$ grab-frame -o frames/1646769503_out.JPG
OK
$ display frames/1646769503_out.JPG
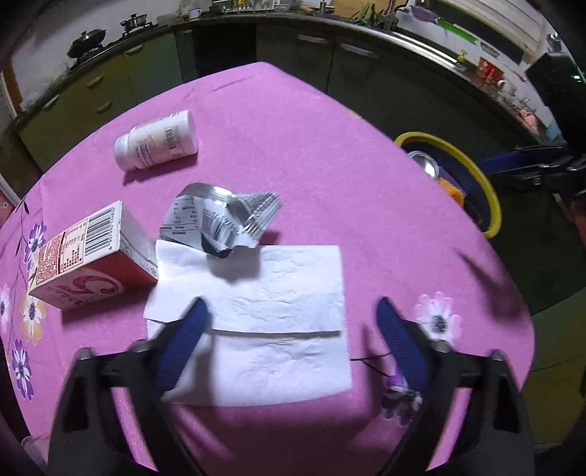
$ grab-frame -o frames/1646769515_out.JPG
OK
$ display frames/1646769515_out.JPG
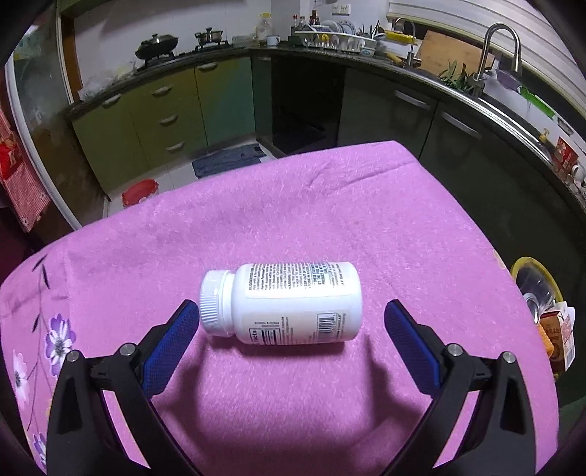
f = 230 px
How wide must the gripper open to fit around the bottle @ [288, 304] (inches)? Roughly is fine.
2
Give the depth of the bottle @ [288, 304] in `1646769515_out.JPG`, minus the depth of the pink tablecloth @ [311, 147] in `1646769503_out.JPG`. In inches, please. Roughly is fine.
-4
